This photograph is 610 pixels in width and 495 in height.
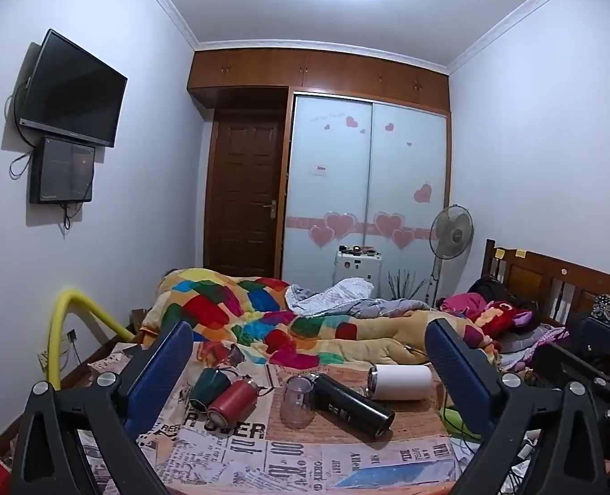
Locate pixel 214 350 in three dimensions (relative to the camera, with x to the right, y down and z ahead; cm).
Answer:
(-27.0, 31.0, 76.1)

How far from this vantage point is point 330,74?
2167 millimetres

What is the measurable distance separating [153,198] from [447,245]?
7.629ft

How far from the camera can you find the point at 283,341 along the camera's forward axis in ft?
3.039

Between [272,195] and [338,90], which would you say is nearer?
[338,90]

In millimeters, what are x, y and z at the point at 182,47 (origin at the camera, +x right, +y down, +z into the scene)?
(-1112, -1784, 1821)

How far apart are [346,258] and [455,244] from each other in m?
0.864

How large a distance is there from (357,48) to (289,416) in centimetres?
277.6

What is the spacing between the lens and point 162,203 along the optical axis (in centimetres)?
213.8

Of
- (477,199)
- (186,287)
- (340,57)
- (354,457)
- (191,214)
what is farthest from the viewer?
(191,214)

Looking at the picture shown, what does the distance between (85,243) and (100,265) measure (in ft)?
0.643

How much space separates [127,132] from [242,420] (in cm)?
179.8

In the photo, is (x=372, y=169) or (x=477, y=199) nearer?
(x=477, y=199)

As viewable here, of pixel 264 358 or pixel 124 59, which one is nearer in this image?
pixel 264 358

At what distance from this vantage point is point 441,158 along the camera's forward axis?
231.3 cm

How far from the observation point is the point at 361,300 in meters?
1.153

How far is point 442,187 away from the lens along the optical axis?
2.352 m

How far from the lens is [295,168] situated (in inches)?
92.81

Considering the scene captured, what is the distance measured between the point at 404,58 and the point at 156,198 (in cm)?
260.6

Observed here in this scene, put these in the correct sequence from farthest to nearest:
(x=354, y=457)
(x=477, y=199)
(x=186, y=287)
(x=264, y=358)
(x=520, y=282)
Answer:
(x=477, y=199)
(x=520, y=282)
(x=186, y=287)
(x=264, y=358)
(x=354, y=457)

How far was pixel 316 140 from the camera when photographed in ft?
7.599

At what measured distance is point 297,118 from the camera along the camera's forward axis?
228.6 centimetres

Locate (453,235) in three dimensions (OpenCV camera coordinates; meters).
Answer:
(1.119, -0.088, 1.877)
